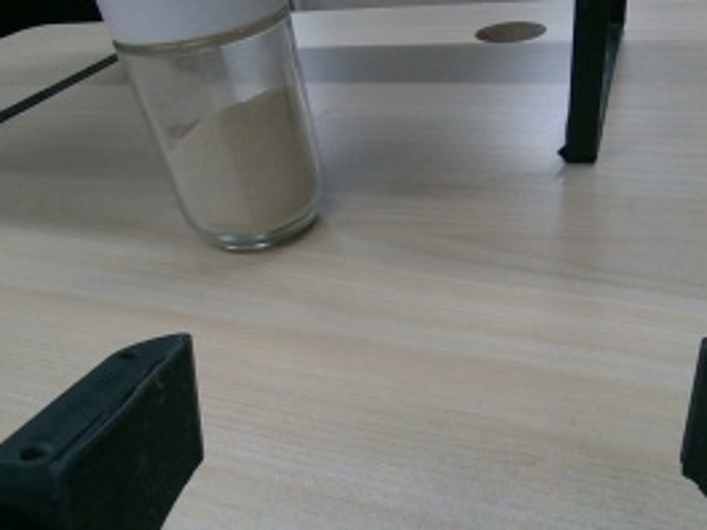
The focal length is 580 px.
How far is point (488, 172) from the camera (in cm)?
26.1
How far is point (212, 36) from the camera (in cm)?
19.0
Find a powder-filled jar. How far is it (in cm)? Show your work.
Pixel: (226, 127)
Edges: (151, 131), (307, 101)
Apparent size = √((307 − 151)² + (131 − 101)²) = 159 px
Real size ≈ 5.8 cm
Depth = focal length × real size / apparent size = 580 × 5.8 / 159 = 21.2 cm
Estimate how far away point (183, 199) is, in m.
0.233
